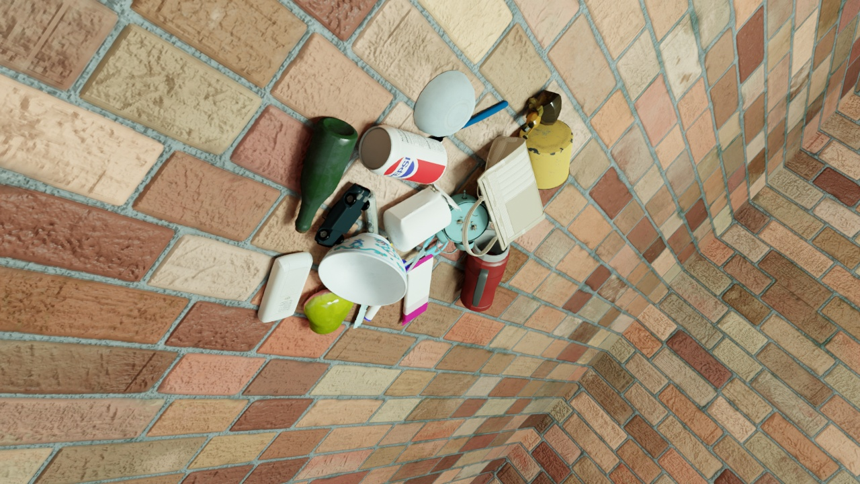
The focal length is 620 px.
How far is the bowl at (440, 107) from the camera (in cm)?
92.6
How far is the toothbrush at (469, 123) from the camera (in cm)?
100.3
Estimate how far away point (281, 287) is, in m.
0.960
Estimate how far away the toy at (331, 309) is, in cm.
107.0
